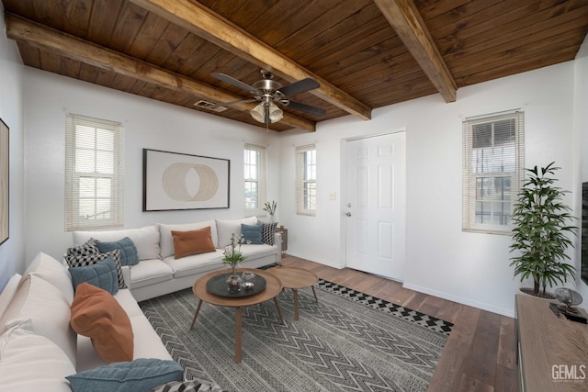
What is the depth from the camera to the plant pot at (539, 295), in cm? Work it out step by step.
Edges: (519, 289), (555, 298)
True size across the view ≈ 34.8 cm
Size in pixels = sqrt((555 - 519)^2 + (298 - 289)^2) = 37 px
Focal length ≈ 240 px
Depth = focal length * true size / size in pixels = 240 * 34.8 / 37 = 225.7 cm
